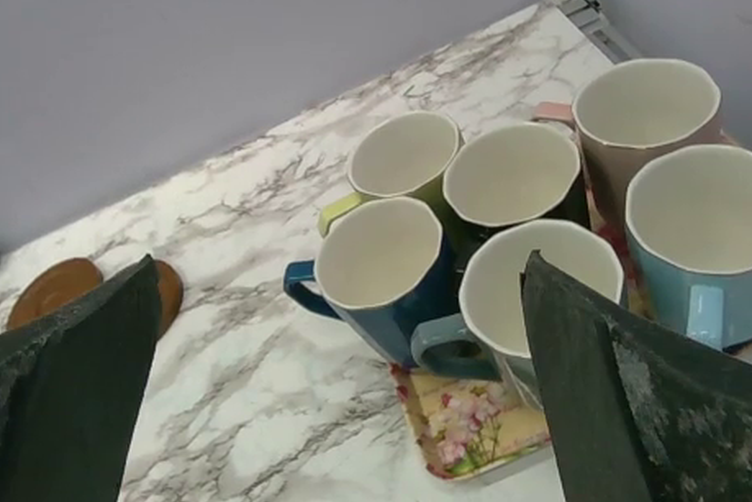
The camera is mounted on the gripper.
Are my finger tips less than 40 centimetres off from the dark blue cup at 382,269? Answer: Yes
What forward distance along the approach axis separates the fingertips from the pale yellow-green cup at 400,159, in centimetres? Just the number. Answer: 23.1
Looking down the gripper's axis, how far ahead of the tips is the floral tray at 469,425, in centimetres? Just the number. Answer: 7.3
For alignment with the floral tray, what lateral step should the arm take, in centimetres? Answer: right 7.3
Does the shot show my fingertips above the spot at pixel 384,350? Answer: Yes
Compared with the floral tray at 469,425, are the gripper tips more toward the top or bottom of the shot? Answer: Top
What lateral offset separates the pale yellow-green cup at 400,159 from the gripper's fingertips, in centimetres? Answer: right 3.2
